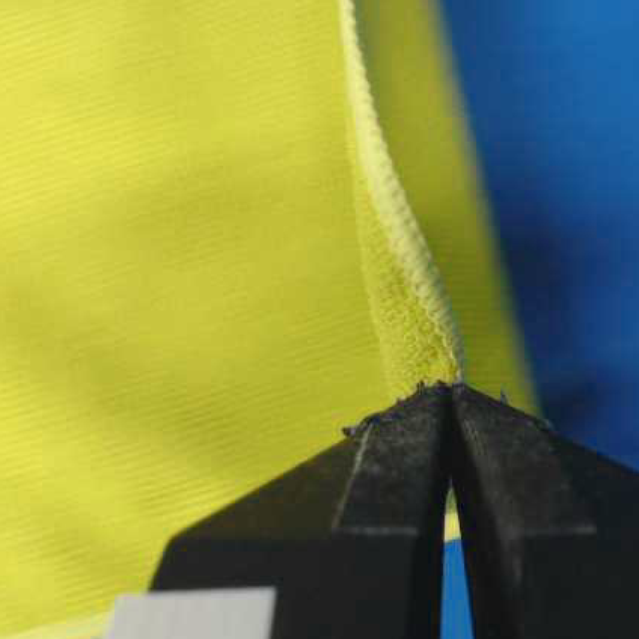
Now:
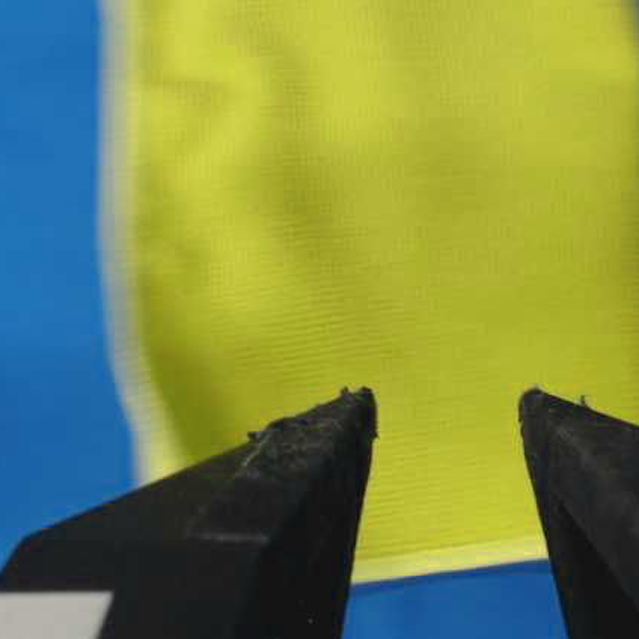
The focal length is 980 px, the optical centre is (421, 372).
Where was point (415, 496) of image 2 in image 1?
out of view
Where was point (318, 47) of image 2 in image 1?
out of view
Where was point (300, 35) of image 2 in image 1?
out of view
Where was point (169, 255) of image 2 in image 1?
out of view
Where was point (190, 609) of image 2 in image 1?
on the gripper
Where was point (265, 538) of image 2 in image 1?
on the gripper
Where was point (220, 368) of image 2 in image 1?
out of view
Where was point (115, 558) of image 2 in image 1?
on the gripper
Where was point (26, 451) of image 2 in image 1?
out of view
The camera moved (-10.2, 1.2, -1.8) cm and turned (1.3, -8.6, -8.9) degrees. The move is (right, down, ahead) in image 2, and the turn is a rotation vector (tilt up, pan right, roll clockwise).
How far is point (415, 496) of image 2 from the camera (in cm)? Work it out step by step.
Match in image 1: out of view, so can't triangulate
Estimated depth ≈ 24.1 cm
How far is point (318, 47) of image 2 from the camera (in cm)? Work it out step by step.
Match in image 1: out of view, so can't triangulate
Estimated depth ≈ 26.6 cm
